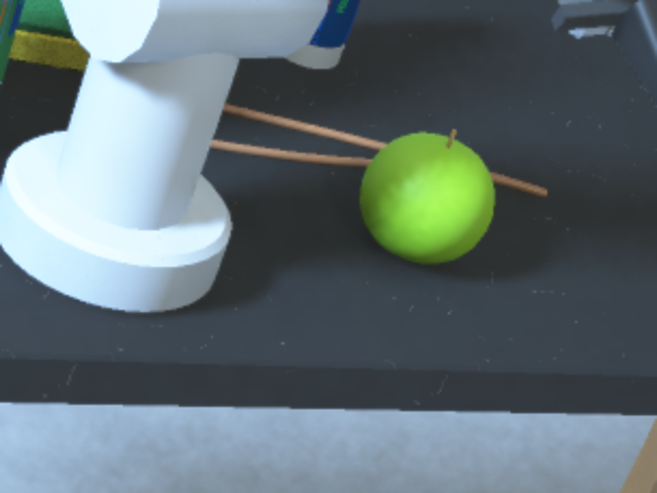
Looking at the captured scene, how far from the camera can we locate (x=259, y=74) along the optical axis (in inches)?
55.37

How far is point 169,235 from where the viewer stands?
115.6 cm

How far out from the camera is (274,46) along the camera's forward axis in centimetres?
111.9

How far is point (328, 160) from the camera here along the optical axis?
1.337m
